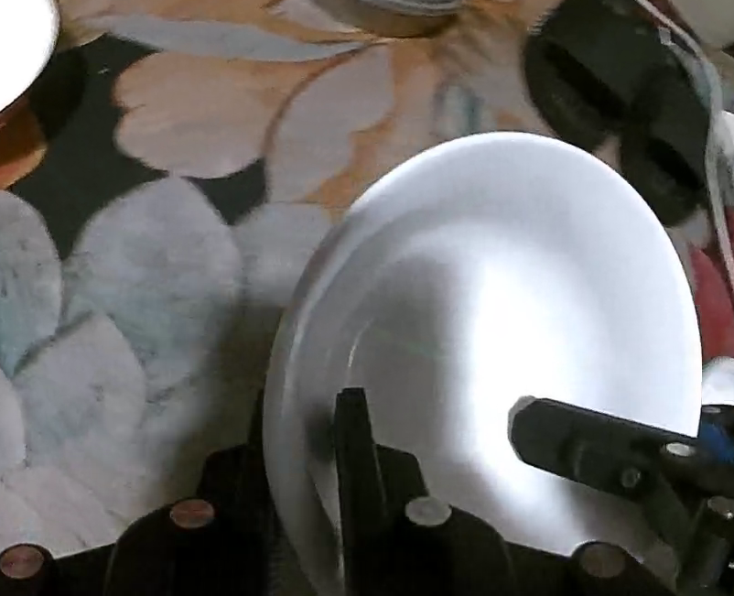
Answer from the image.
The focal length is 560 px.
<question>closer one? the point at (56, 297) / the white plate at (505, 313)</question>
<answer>The white plate at (505, 313) is closer.</answer>
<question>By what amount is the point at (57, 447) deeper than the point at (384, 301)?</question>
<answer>The point at (57, 447) is farther by 78 mm.</answer>
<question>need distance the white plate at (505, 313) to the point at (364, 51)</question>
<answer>It comes to 256 mm.</answer>
